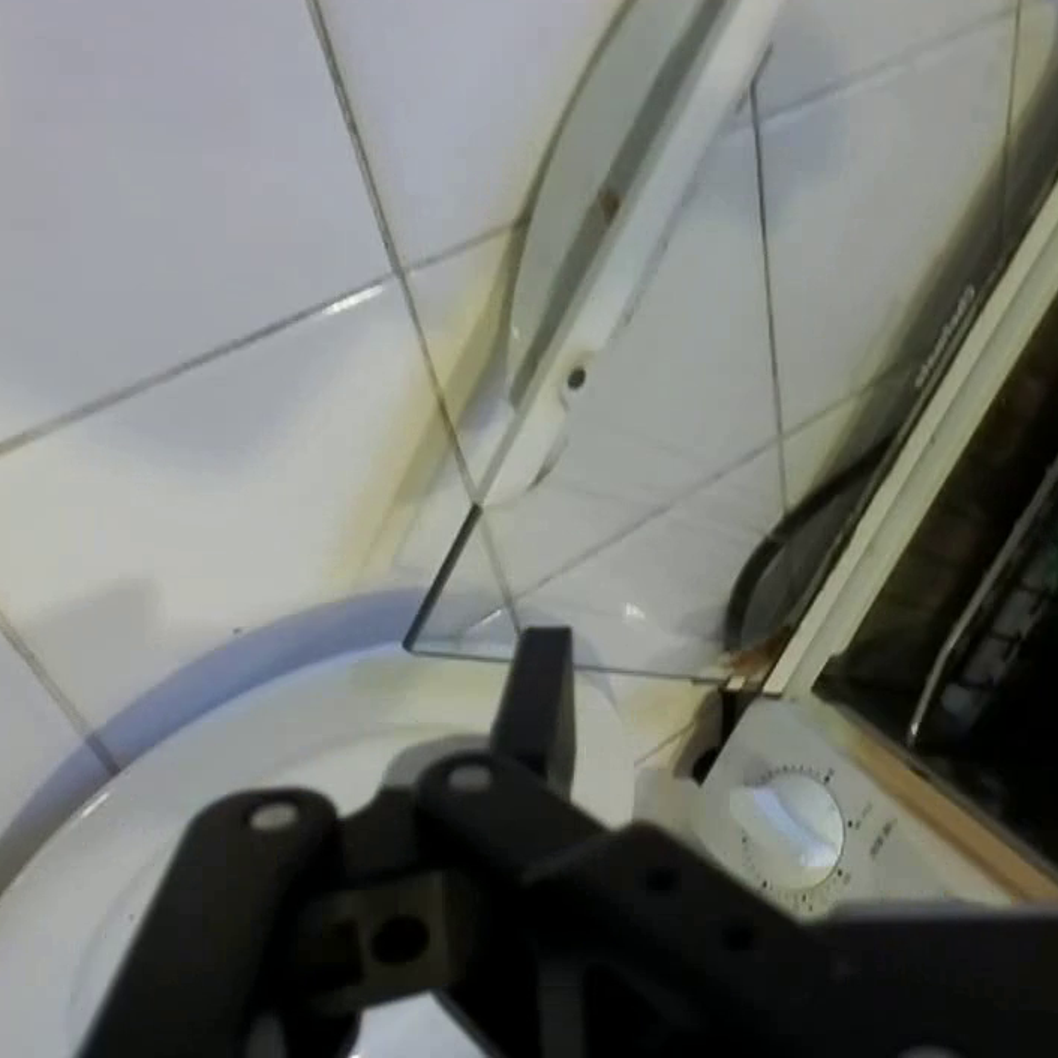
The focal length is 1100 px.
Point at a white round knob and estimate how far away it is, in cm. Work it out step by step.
Position in the image: (787, 815)
Edge pixels: (770, 776), (815, 884)
Apparent span = √((815 − 770)² + (884 − 776)²) = 117 px
True span ≈ 3.9 cm
Depth = focal length × true span / apparent span = 1100 × 3.9 / 117 = 36.7 cm
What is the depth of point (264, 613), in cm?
28.2
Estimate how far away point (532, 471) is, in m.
0.27
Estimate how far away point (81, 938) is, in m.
0.27
